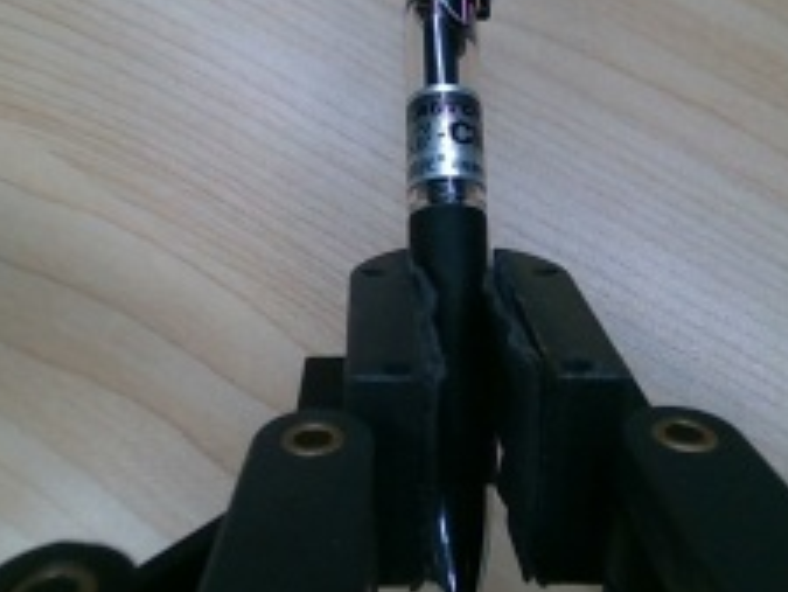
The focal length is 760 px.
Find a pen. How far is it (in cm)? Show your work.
Location: (457, 180)
Opposite edges: (411, 227), (485, 227)
Size in pixels = 485 - 411 = 74 px
Real size: about 1.0 cm
Distance from the camera = focal length * real size / size in pixels = 760 * 1.0 / 74 = 10.3 cm
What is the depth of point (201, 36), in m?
0.18
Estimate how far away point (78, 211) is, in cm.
16.3
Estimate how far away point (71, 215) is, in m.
0.16
